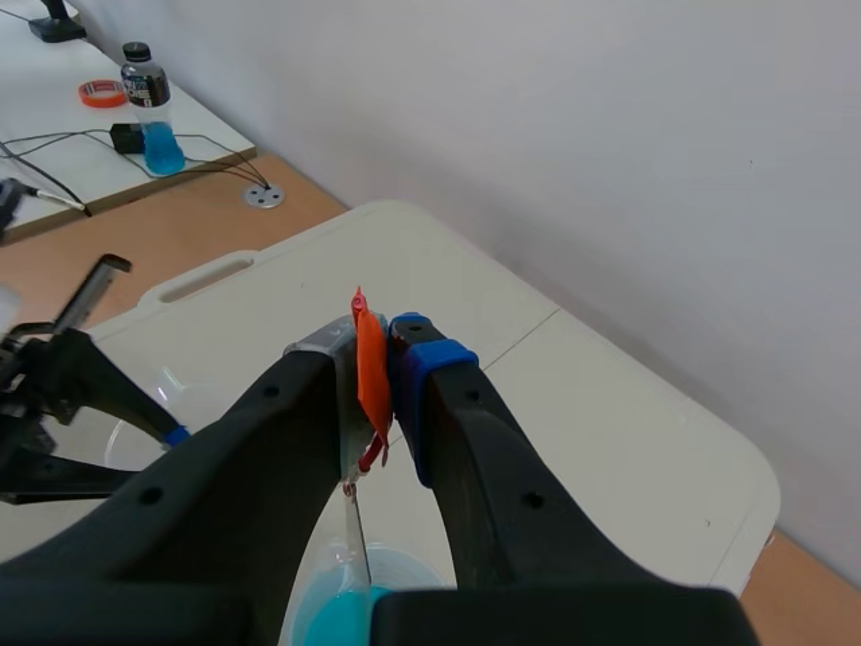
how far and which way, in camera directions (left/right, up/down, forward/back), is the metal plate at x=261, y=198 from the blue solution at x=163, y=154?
17.8 cm right, then 8.0 cm down, then 1.9 cm forward
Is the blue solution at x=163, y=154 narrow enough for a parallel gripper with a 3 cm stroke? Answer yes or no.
no
